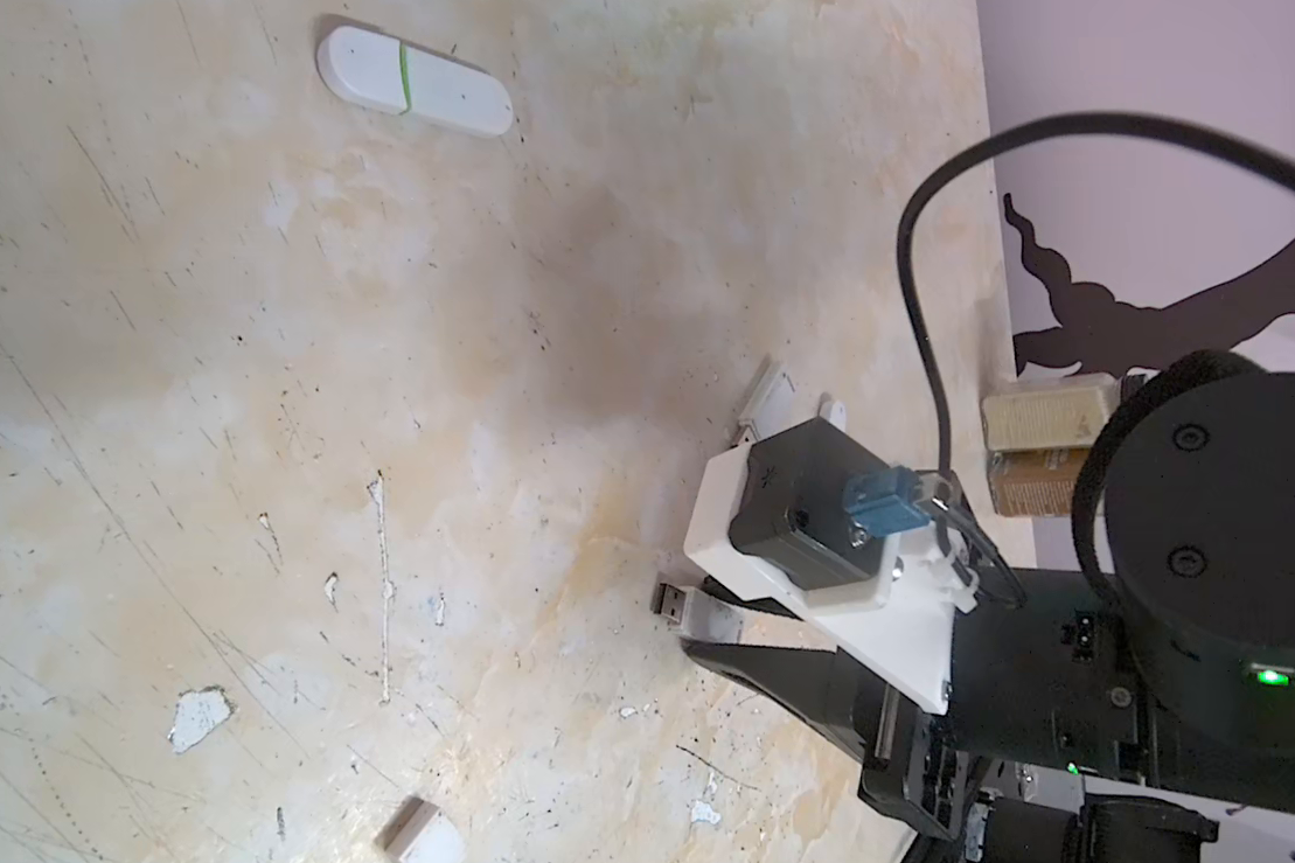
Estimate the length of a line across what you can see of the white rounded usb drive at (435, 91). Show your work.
Real size ≈ 6.0 cm
Edge pixels: (318, 52), (513, 117)
Size in pixels = sqrt((513 - 318)^2 + (117 - 52)^2) = 206 px
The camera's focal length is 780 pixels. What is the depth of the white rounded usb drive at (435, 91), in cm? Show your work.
Depth = focal length * real size / size in pixels = 780 * 6.0 / 206 = 22.7 cm
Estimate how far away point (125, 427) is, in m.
0.17
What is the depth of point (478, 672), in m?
0.24
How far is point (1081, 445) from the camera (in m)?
0.57
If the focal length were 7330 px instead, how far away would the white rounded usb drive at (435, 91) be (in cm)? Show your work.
Depth = focal length * real size / size in pixels = 7330 * 6.0 / 206 = 213.5 cm
